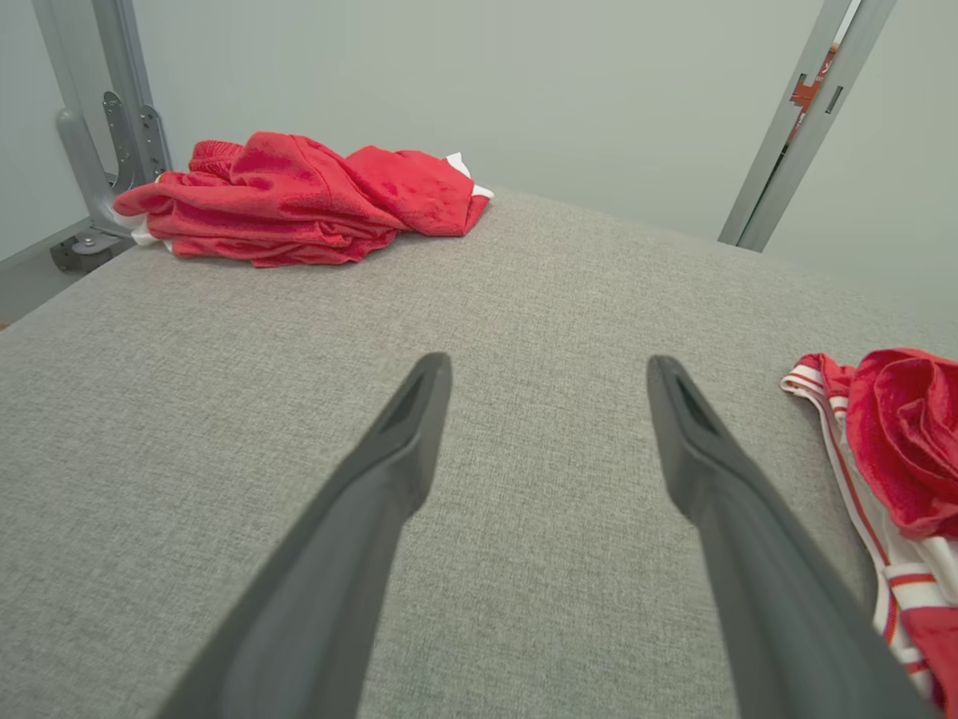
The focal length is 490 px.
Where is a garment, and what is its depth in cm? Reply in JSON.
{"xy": [274, 203], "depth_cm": 26.9}
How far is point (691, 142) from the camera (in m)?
0.69
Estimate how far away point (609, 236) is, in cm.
41.8
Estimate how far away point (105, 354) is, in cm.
22.9
